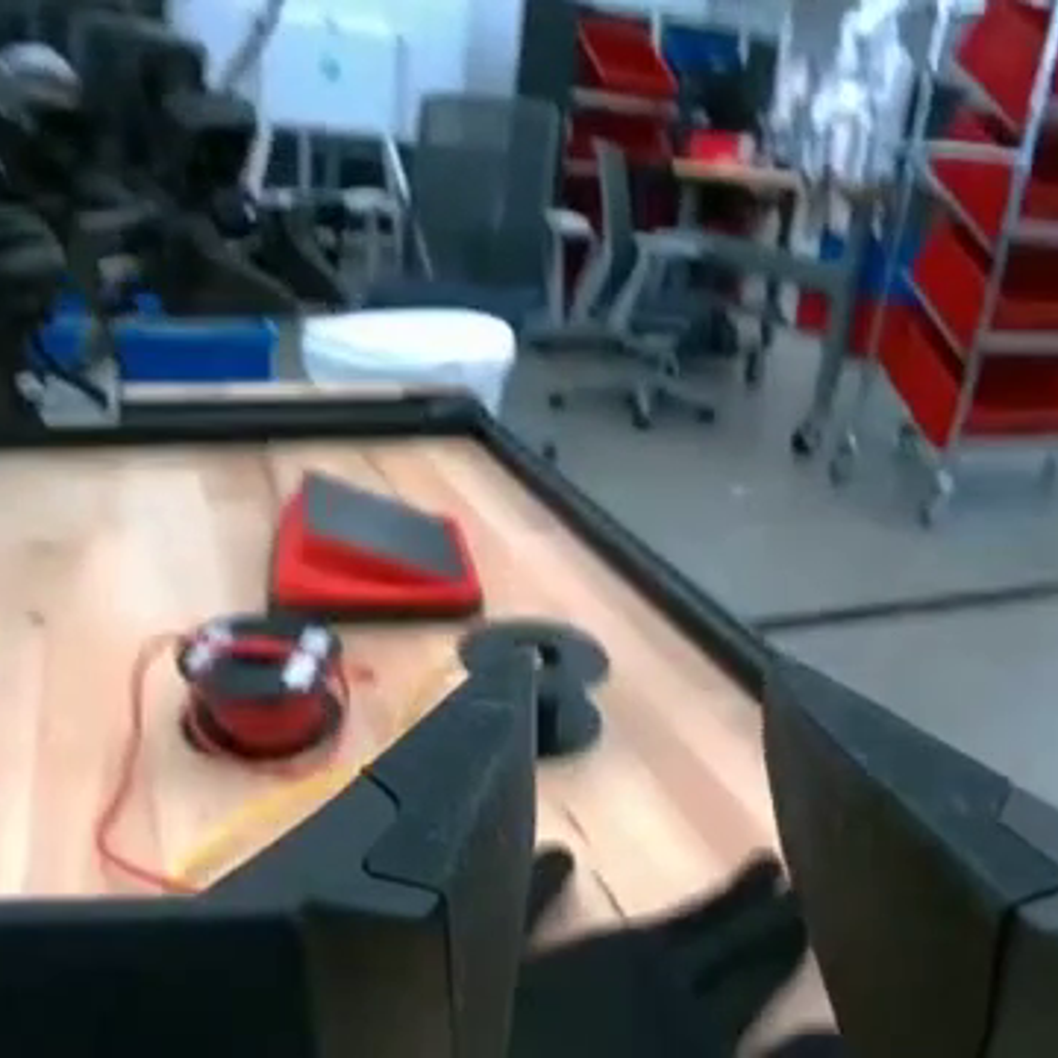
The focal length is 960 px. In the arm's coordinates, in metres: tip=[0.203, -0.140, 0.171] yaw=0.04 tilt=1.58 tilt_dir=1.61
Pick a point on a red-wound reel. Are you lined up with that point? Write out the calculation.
Red-wound reel: at (260, 683)
Spot straight below the gripper: below the image
Offset right in the image ~ -0.118 m
Offset up in the image ~ 0.237 m
Image right, in the arm's axes = (cos(yaw), sin(yaw)) = (cos(0.04), sin(0.04)) = (0.999, 0.040)
Image up, in the arm's axes = (-sin(yaw), cos(yaw)) = (-0.040, 0.999)
Move = offset right * image right + offset up * image up = -0.118 * (0.999, 0.040) + 0.237 * (-0.040, 0.999) = (-0.127, 0.232) m
Target = tip + move = (0.203, -0.140) + (-0.127, 0.232) = (0.076, 0.092) m
Distance to move = sqrt((-0.127)**2 + 0.232**2) = 0.264 m
Lined up (within 0.02 m)? 0.264 >= 0.02, so no
